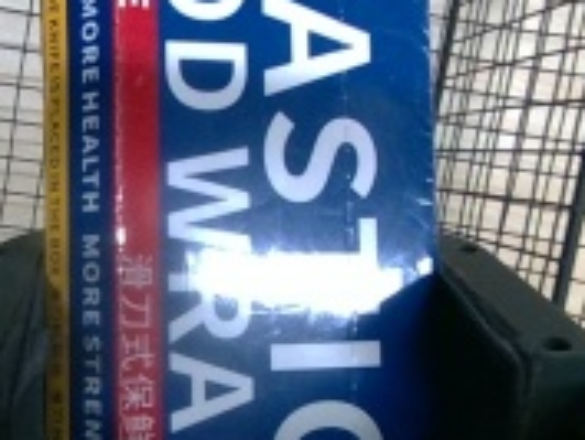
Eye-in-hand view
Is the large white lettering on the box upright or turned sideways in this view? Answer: The large white lettering is turned sideways, running down the photo.
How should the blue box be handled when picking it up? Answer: Hold it firmly by its sides without squeezing hard, since the shiny surface may slip and the carton could be crushed.
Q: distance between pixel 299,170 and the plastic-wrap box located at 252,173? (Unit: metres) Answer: ~0.006 metres
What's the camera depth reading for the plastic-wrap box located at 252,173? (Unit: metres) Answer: ~0.085 metres
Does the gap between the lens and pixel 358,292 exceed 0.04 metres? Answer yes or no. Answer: Yes
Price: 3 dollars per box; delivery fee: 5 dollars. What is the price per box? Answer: 3 dollars
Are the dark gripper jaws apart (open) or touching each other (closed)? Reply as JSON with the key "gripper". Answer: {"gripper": "open"}
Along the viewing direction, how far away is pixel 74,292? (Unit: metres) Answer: ~0.079 metres
